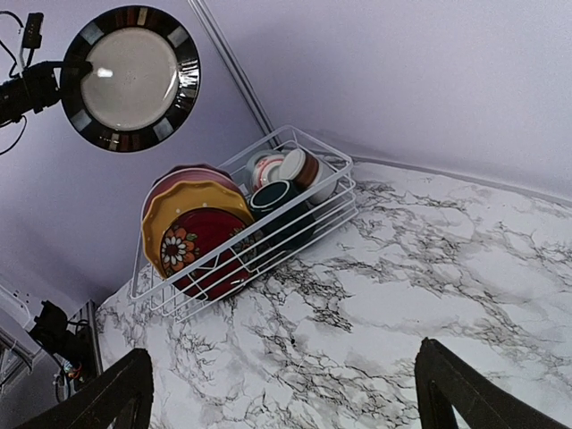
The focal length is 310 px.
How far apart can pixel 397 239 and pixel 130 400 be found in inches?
16.82

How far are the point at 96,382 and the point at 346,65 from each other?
60.1 centimetres

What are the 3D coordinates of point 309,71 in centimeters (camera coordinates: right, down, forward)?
(6.7, -30.5, 62.3)

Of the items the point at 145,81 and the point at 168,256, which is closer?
the point at 145,81

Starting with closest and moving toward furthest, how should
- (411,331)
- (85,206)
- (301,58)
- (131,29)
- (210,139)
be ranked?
1. (411,331)
2. (131,29)
3. (301,58)
4. (85,206)
5. (210,139)

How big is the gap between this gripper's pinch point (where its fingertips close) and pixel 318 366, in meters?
0.288

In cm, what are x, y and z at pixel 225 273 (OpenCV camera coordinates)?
(-8.5, 9.9, 48.1)

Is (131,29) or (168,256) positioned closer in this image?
(131,29)

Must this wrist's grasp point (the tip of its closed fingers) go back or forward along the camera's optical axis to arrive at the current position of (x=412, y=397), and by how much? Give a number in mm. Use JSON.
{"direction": "forward", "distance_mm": 167}

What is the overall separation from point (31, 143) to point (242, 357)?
0.693 metres

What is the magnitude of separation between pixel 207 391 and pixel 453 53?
597 millimetres

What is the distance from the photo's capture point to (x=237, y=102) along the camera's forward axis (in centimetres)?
86.6

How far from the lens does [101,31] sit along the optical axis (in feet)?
1.134

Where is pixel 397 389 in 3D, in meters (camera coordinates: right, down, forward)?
(0.127, 0.190, 0.276)

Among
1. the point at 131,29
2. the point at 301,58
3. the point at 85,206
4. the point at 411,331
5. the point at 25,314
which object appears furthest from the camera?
the point at 85,206

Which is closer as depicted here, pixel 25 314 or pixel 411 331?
pixel 411 331

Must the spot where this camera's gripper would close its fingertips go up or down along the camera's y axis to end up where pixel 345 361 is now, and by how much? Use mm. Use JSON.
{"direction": "down", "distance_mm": 127}

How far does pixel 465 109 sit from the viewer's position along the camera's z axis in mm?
402

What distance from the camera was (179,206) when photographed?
478 millimetres

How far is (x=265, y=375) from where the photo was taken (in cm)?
36.4

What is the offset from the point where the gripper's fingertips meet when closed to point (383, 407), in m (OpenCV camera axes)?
(0.108, 0.154, 0.174)

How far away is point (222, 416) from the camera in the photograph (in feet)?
1.104

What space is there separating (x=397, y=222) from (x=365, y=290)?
0.133 metres

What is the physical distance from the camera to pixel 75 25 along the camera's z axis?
562 mm

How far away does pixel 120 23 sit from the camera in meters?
0.349

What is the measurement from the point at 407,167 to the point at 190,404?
0.566 meters

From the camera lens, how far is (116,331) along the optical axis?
57.7cm
